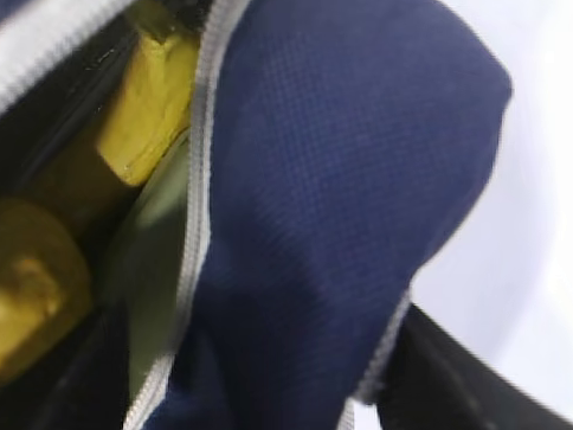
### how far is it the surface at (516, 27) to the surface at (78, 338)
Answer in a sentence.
The distance is about 0.288 meters.

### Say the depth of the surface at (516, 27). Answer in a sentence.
The depth is 0.310 meters.

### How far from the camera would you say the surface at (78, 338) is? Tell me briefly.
0.097 meters or so.

